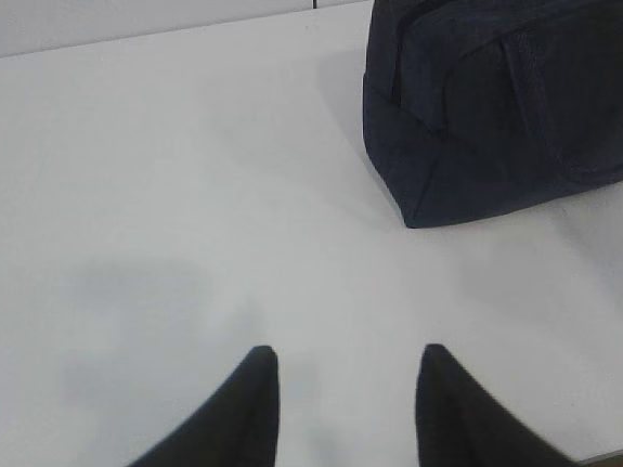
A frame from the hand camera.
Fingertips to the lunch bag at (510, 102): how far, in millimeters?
My estimate: 258 mm.

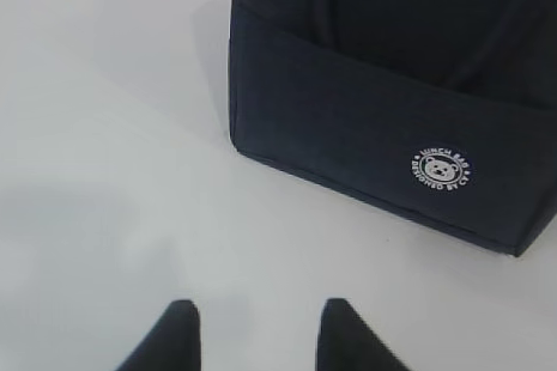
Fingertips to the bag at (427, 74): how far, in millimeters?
My estimate: 215 mm.

